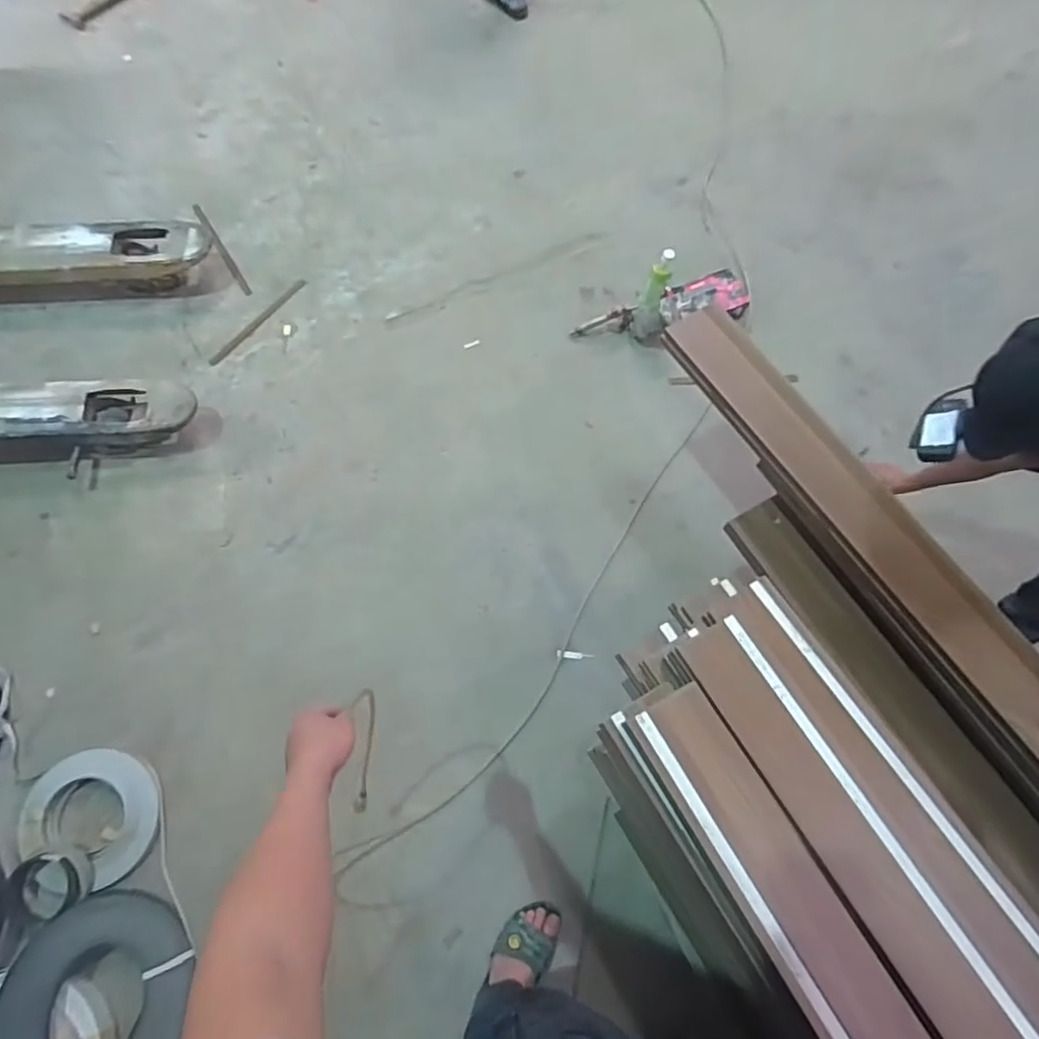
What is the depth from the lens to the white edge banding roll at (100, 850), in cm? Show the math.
Edge pixels: (18, 820), (163, 820)
Real size parallel to the image plane ≈ 31.7 cm
Size in pixels = 163 - 18 = 145 px
Focal length ≈ 610 px
Depth = focal length · real size / size in pixels = 610 · 31.7 / 145 = 133.4 cm
